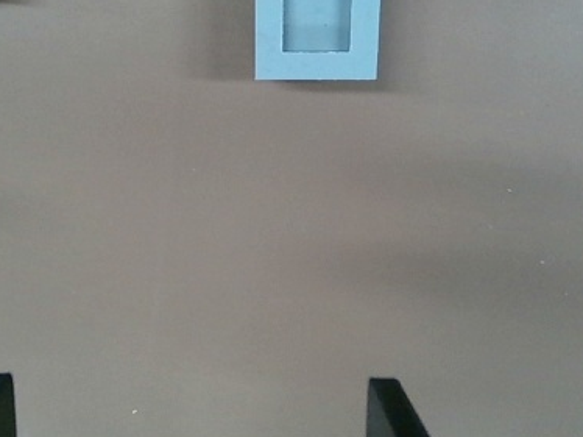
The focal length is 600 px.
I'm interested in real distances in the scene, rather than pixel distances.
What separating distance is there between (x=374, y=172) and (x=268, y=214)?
103 millimetres

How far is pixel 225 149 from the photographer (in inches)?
20.99

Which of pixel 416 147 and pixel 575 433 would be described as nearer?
pixel 416 147

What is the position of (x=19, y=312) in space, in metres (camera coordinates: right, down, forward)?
(-0.267, 0.093, 0.576)

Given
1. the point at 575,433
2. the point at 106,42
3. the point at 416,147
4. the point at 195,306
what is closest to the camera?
the point at 106,42

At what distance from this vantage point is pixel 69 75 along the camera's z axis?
50.5 centimetres

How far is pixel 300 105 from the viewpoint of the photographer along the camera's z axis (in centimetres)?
52.3

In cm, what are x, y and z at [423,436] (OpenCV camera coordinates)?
(2.4, 4.0, 11.7)

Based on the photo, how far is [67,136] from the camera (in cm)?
52.2

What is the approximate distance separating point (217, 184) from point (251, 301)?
0.120 metres

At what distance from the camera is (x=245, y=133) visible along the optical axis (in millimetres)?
530

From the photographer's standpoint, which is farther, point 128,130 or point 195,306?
point 195,306

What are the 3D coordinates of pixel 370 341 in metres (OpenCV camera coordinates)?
(0.075, 0.117, 0.600)

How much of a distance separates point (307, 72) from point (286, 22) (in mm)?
40

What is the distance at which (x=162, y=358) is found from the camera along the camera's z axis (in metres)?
0.598

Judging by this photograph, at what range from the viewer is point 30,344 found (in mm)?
588

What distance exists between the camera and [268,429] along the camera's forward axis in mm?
630

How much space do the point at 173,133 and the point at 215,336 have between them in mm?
203

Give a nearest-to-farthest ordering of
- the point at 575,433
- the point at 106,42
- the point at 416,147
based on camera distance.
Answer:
the point at 106,42
the point at 416,147
the point at 575,433

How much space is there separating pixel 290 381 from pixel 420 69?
0.324 meters

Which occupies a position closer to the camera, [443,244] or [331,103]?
[331,103]

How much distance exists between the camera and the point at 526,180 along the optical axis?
0.556 metres

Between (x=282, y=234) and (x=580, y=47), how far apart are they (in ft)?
0.994
